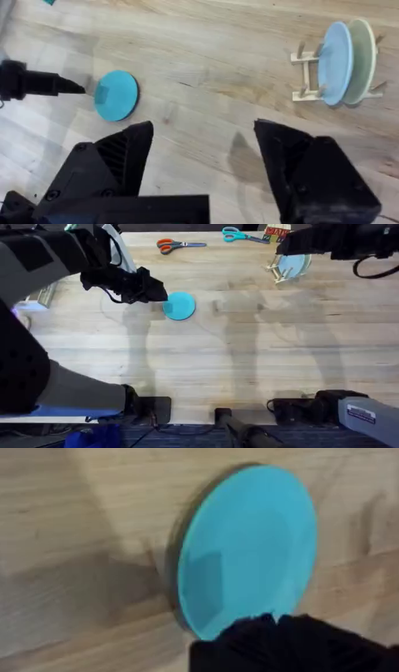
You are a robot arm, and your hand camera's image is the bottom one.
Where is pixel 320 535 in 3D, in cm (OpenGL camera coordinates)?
(8.6, 1.7, -30.9)

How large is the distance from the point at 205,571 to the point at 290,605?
3.26 inches

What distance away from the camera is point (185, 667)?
0.258 metres

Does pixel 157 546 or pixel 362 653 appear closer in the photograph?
pixel 362 653

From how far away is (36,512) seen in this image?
18.1 cm

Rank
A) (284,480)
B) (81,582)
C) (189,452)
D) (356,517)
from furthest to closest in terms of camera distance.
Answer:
(356,517) > (284,480) > (189,452) > (81,582)

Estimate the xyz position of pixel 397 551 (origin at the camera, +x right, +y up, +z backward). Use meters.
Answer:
(0.175, 0.007, -0.384)

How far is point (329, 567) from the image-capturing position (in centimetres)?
32.6

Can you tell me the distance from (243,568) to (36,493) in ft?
0.435

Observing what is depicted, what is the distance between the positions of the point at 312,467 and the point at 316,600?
10.1cm

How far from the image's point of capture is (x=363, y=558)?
13.89 inches

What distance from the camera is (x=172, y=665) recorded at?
0.252m

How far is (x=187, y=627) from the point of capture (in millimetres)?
252

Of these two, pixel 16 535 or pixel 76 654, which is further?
pixel 76 654

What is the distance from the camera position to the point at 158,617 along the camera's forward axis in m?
0.236

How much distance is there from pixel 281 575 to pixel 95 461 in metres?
0.149

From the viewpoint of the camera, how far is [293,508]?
0.274 metres

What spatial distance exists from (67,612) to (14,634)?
2.6 centimetres

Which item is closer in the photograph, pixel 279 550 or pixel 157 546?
pixel 157 546

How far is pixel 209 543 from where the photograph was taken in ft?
0.787

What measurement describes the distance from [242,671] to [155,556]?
0.095 meters

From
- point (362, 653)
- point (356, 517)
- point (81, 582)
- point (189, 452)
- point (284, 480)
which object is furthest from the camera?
point (356, 517)

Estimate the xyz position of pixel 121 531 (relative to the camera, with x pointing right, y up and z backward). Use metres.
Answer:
(-0.039, 0.014, -0.209)
